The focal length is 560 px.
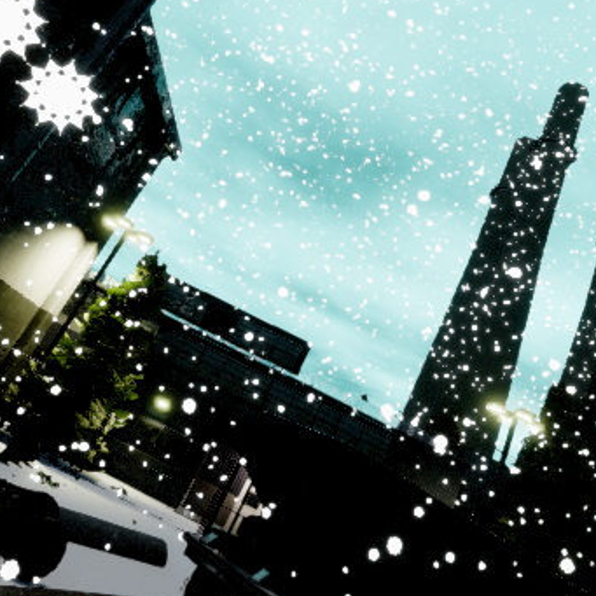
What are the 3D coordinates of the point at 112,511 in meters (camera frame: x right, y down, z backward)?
(-6.30, 7.11, -20.34)

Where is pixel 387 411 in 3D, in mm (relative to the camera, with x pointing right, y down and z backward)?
(1243, 1524, -7991)

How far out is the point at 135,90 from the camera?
949 inches

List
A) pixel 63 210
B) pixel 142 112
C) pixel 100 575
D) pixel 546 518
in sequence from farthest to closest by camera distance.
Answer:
pixel 546 518
pixel 142 112
pixel 63 210
pixel 100 575

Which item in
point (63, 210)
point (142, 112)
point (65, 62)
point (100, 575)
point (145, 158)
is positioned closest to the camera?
point (100, 575)

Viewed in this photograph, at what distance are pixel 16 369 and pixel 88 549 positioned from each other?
45.7 feet

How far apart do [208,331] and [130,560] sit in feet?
59.7

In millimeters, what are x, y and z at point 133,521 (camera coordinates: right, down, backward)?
(-5502, 7354, -20071)

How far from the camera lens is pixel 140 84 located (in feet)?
78.9

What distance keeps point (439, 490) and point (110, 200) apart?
21.6m

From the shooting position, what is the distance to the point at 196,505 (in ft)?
97.3

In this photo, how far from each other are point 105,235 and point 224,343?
821 centimetres

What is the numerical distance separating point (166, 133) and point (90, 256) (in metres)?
7.05

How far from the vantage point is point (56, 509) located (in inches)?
505

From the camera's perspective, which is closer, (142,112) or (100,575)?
(100,575)

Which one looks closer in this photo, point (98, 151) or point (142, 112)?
point (98, 151)

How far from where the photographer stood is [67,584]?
11565mm

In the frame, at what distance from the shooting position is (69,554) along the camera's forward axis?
1336 cm

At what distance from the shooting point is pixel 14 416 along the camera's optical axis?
18122mm

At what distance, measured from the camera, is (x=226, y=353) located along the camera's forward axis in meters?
29.7

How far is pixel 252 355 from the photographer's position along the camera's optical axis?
3134cm

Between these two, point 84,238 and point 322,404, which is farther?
point 322,404

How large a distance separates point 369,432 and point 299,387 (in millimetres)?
4192
